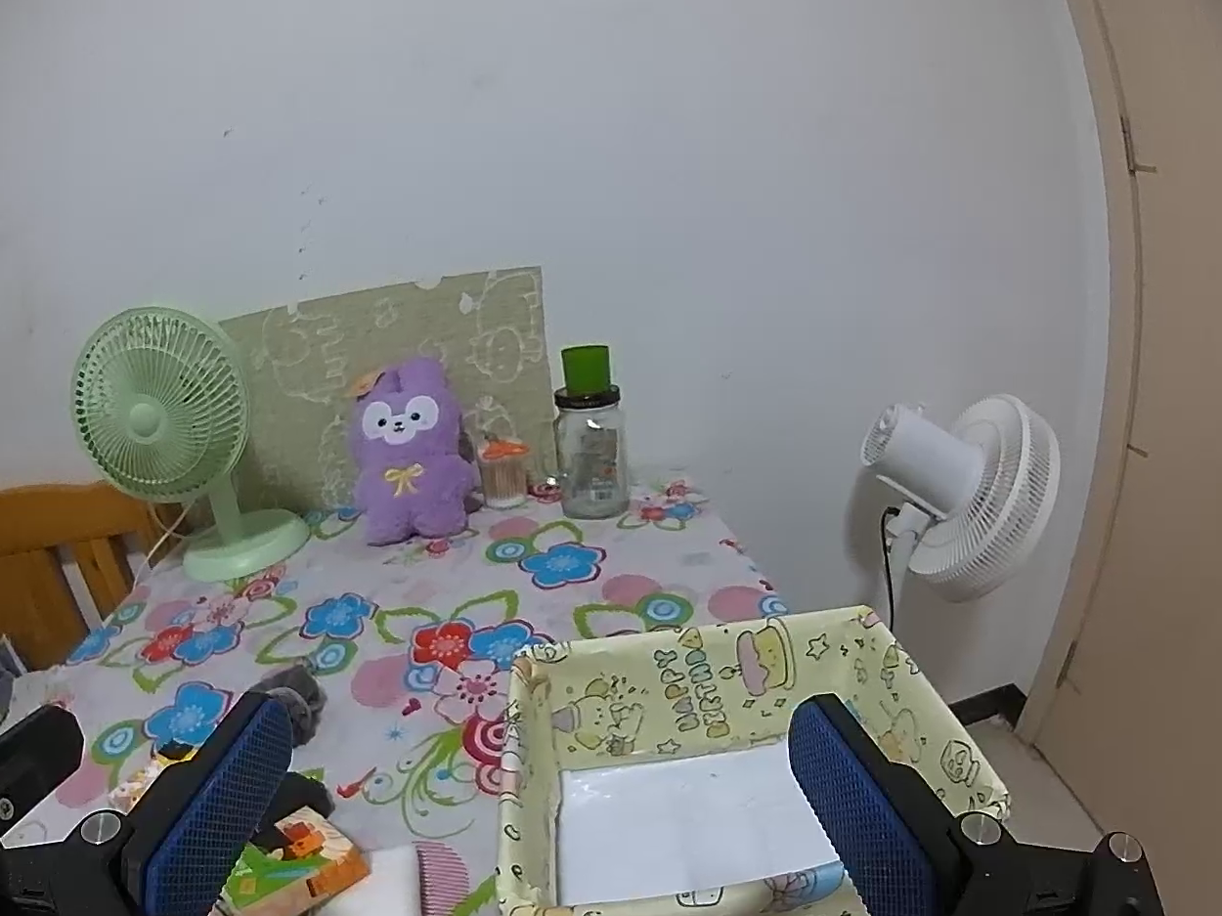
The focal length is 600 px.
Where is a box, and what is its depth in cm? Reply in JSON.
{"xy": [715, 688], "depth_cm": 30.3}
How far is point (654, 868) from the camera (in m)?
0.264
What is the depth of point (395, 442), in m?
0.662
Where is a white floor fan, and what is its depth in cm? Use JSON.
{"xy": [981, 486], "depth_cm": 60.8}
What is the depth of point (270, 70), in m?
0.557
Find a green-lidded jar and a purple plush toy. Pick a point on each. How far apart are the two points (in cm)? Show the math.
Green-lidded jar: pixel (589, 424), depth ≈ 63.7 cm
Purple plush toy: pixel (415, 481), depth ≈ 65.8 cm
Gap across the image ≈ 19.9 cm
Depth gap = 65.8 - 63.7 = 2.1 cm
Distance = √(gap across the image² + depth gap²) = √(19.9² + 2.1²) = 20.0 cm
